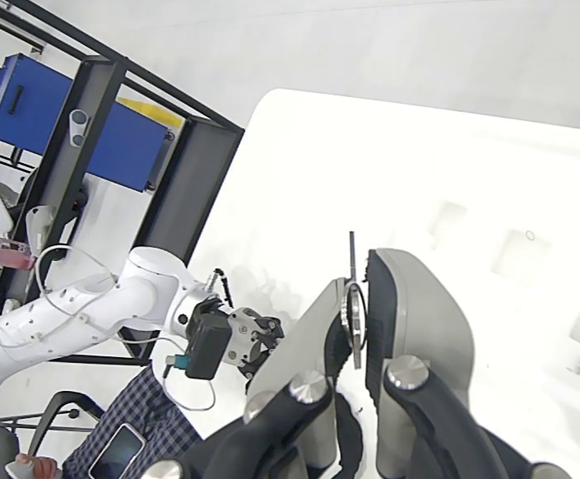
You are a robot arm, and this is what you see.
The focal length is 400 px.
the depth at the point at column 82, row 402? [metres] The depth is 1.121m.
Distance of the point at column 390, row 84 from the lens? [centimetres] Somewhere near 134.4cm.
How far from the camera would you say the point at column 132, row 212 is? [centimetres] The camera is 242.1cm from the point at column 132, row 212.
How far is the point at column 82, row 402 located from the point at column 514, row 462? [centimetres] The distance is about 127.8cm.
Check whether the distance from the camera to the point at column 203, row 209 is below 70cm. Nope
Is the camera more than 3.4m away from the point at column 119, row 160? Nope
